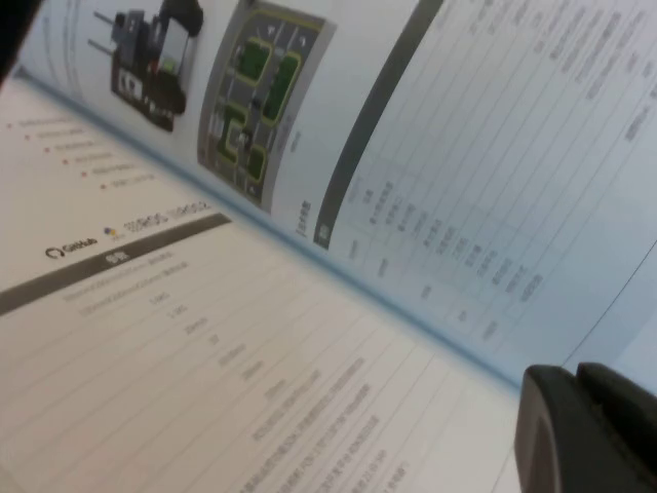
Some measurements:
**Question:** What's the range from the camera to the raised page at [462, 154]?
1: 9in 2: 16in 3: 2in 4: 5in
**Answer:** 1

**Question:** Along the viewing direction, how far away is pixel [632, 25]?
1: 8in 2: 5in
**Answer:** 1

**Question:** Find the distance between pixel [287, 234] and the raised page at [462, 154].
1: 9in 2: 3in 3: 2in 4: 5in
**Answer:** 2

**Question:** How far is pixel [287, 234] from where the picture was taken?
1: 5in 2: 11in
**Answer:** 2

